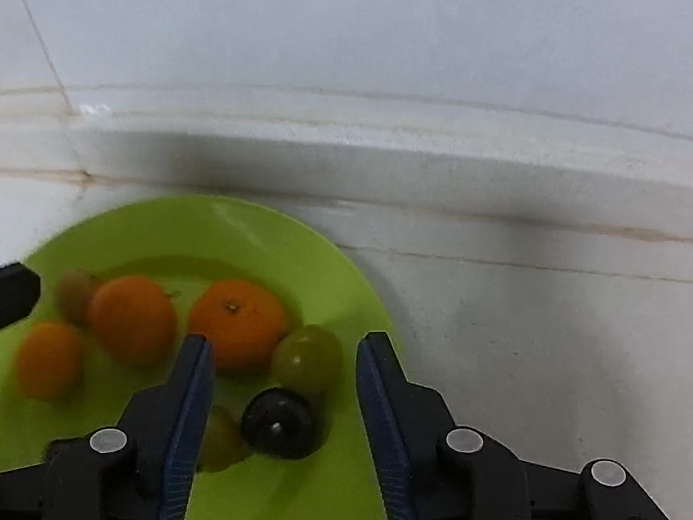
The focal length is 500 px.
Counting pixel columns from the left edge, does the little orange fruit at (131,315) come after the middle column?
No.
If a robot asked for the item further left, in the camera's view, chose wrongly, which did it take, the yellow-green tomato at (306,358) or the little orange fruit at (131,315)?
The yellow-green tomato.
